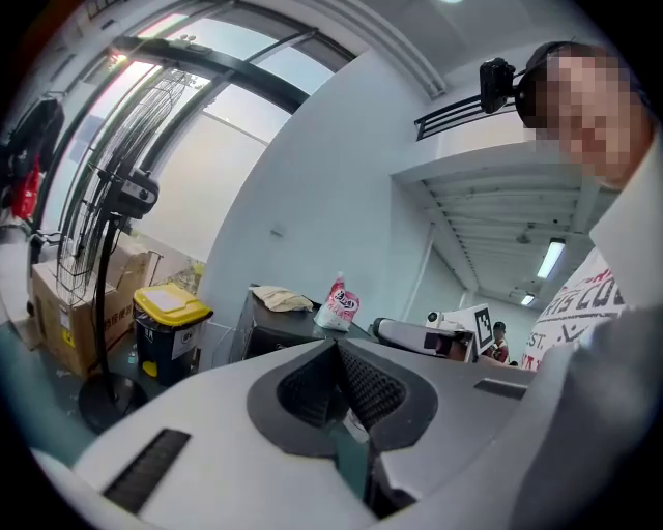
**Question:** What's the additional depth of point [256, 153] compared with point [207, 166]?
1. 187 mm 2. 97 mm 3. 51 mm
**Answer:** 1

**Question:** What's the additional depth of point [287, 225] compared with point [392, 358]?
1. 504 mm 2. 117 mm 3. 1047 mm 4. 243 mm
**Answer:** 3

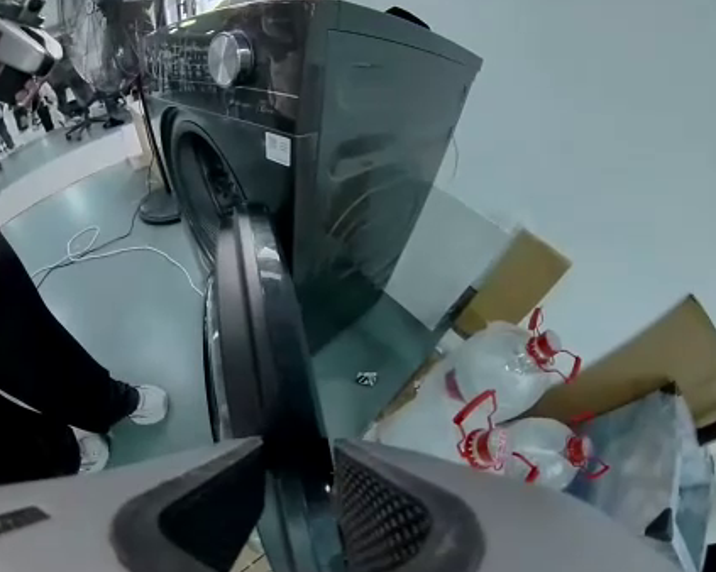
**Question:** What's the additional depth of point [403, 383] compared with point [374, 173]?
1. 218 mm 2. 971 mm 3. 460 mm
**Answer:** 3

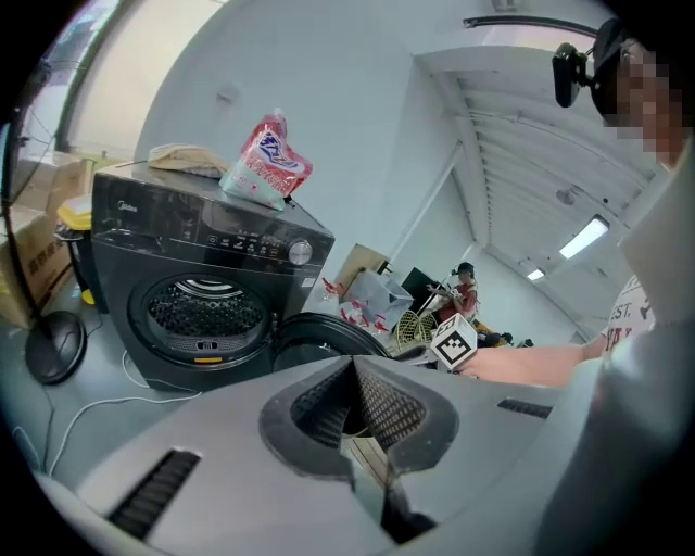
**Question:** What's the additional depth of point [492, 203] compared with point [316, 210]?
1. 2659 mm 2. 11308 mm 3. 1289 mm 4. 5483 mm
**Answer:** 3

